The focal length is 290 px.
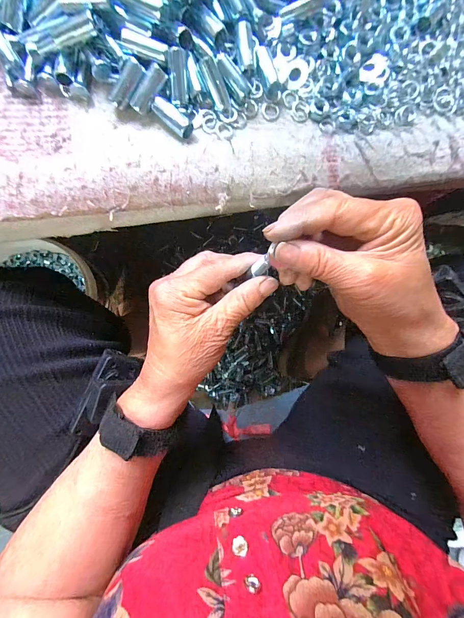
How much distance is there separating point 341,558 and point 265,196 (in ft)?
0.876

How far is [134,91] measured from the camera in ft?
0.712

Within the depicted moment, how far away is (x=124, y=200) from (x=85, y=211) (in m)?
0.030

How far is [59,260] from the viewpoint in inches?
22.56

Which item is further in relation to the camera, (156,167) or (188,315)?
(156,167)

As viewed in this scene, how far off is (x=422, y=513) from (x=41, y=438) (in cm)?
39.8

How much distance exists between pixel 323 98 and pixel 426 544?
0.360m

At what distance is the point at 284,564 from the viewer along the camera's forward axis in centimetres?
20.7

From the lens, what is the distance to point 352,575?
0.184 m

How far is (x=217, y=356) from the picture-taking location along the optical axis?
20.7cm

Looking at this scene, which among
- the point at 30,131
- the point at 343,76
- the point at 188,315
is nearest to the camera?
the point at 188,315

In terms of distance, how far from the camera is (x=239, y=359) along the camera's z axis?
2.075ft

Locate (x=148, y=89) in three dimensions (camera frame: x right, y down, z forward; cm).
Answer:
(-6.2, -16.3, 21.8)

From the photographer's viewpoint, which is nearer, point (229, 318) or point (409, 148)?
point (229, 318)

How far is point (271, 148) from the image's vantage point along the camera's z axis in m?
0.236

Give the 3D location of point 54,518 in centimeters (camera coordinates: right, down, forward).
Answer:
(-12.5, 14.8, 20.8)

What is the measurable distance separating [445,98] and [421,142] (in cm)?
4.7

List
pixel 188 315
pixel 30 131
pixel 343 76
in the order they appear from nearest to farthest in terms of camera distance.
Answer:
pixel 188 315
pixel 30 131
pixel 343 76

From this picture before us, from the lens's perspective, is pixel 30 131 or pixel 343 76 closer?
pixel 30 131

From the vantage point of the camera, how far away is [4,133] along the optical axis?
216 mm

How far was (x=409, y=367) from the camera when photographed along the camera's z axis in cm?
20.5

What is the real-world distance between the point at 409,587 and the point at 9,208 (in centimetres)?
37.4

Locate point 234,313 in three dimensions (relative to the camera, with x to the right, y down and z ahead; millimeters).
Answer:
(2, 3, 204)
